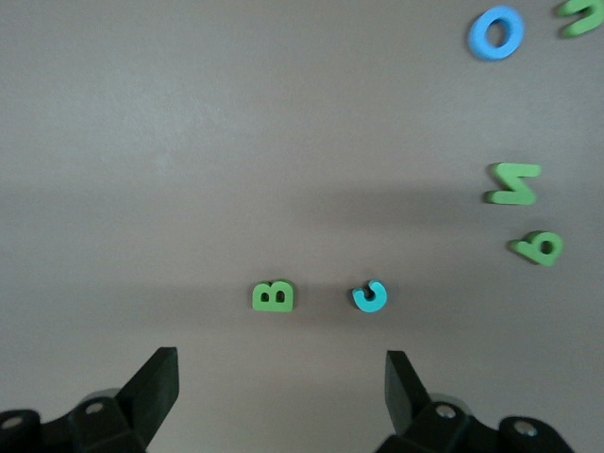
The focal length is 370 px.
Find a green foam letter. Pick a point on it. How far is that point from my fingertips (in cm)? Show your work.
Where the fingertips would meet: pixel (282, 368), depth ~ 16.4 cm
Green foam letter: pixel (542, 247), depth ~ 28.4 cm
Ahead = object depth - fingertip depth = 28.4 - 16.4 = 12.0 cm
Right of the fingertips ~ 19.6 cm
Down from the fingertips ~ -4.9 cm
Total distance = sqrt(ahead**2 + right**2 + down**2) = sqrt(12.0**2 + 19.6**2 + (-4.9)**2) = 23.5 cm
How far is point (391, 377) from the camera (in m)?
0.141
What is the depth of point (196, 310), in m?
0.293
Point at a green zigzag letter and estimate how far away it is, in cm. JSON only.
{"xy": [579, 25], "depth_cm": 24.9}
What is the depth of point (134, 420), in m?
0.114
